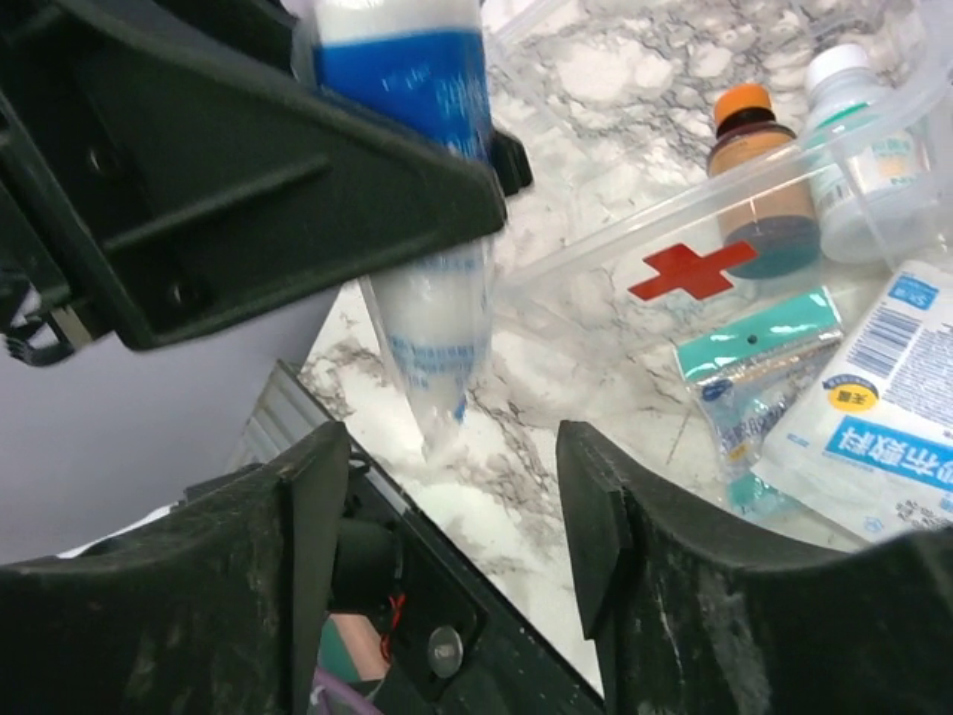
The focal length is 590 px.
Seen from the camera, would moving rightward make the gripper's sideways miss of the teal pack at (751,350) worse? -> No
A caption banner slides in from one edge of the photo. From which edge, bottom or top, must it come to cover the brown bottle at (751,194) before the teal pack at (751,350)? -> Top
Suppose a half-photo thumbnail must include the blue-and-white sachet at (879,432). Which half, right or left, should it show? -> Right
